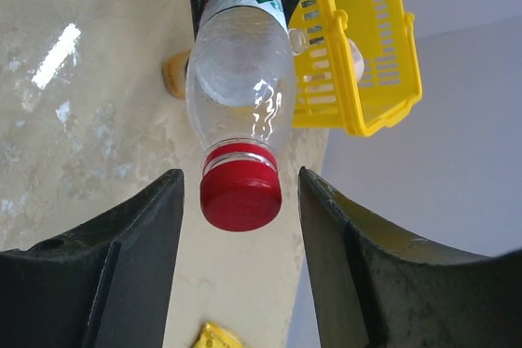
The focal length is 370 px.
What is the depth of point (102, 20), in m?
0.464
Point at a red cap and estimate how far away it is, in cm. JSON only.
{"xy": [240, 190], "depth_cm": 13.4}
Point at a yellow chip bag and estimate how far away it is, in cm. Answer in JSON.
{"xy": [215, 338], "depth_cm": 52.9}
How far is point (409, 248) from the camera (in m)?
0.069
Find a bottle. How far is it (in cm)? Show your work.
Position in the image: (240, 83)
Endpoints: (186, 90), (295, 90)
Size in the image = 295 - 186 = 109 px
Actual size: about 5.3 cm
Distance from the camera = focal length * actual size / size in the image = 370 * 5.3 / 109 = 18.0 cm
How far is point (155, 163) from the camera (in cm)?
50.5
